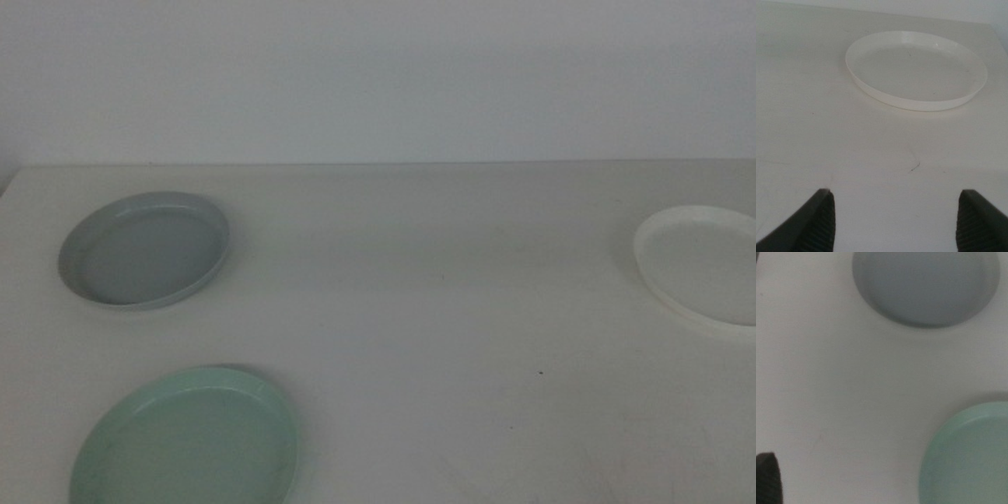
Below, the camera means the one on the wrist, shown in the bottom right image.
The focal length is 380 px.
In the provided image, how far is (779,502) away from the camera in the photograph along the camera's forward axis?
0.12 m

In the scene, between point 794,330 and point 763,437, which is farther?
point 794,330

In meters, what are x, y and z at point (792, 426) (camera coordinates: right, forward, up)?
(-0.099, 0.417, -0.054)

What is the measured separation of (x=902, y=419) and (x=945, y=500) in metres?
0.10

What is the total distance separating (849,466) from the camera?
39.9cm

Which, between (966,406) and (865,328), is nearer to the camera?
(966,406)

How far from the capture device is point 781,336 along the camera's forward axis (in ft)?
1.52

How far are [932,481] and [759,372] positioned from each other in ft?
0.76

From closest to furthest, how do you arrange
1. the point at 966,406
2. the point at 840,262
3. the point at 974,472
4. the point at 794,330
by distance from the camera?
the point at 974,472 → the point at 966,406 → the point at 794,330 → the point at 840,262

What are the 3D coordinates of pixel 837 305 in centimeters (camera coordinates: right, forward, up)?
(-5.7, 48.4, 9.3)

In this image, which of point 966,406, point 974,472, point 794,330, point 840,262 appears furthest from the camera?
point 840,262

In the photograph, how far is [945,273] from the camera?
504 mm

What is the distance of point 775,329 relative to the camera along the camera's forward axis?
0.47 meters

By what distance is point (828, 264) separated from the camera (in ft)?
1.68

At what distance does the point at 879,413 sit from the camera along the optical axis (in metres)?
0.42

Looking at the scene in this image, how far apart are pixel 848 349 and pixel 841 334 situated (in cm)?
2.4

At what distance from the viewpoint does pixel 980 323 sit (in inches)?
18.59

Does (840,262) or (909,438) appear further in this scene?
(840,262)

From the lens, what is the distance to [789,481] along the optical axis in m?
0.39

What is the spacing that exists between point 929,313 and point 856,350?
0.11m

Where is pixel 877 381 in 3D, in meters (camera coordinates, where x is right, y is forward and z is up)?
(-0.005, 0.440, -0.003)

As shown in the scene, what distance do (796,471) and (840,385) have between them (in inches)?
4.21

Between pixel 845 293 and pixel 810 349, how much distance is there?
90mm
